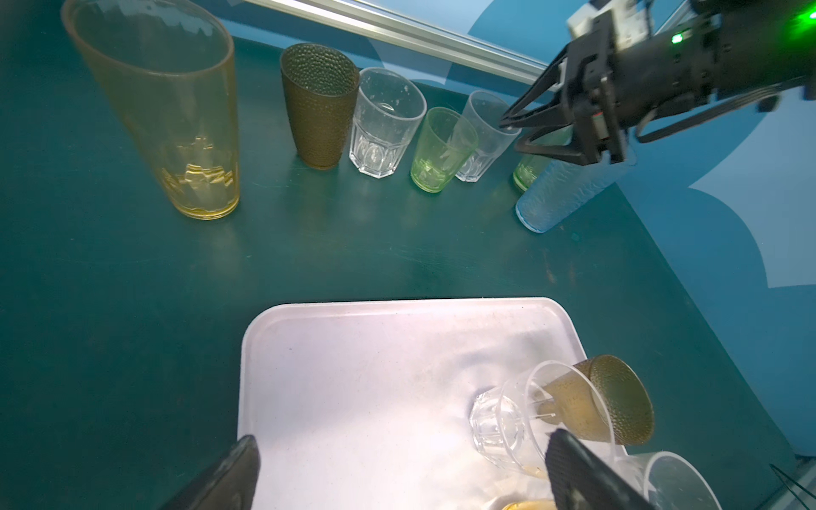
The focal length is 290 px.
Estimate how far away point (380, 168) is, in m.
0.37
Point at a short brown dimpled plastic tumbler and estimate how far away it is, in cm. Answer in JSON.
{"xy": [318, 73], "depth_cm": 30.7}
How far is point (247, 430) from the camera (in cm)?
21.4
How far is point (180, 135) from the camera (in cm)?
19.5
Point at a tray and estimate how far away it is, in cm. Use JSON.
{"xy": [364, 379], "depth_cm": 26.1}
